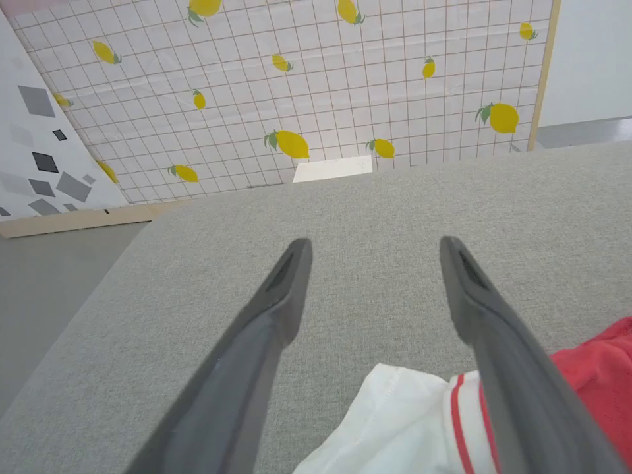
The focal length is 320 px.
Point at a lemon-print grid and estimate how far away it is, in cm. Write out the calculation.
Pixel: (311, 98)
Opposite edges: (70, 101), (539, 101)
Span in pixels = 539 - 70 = 469 px
True span ≈ 123.8 cm
Depth = focal length · true span / span in pixels = 320 · 123.8 / 469 = 84.5 cm
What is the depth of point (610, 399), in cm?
14.1
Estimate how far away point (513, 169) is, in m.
0.38
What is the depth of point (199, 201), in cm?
45.3
